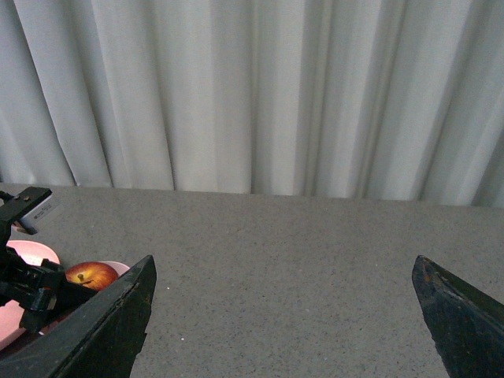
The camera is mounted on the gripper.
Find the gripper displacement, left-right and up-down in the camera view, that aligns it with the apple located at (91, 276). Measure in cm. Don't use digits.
left twenty-two centimetres and down twenty-three centimetres
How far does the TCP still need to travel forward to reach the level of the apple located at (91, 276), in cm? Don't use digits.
twenty-two centimetres
